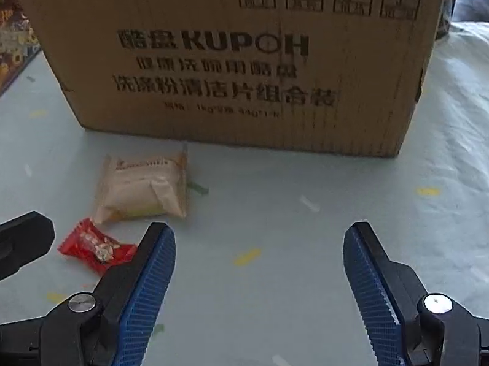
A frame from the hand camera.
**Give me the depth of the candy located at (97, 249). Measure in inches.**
7.5 inches

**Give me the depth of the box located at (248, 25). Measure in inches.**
6.9 inches

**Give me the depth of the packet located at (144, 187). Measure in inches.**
8.0 inches

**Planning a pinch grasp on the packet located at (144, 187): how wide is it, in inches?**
1.5 inches

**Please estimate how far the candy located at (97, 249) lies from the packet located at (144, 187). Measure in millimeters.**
44 millimeters

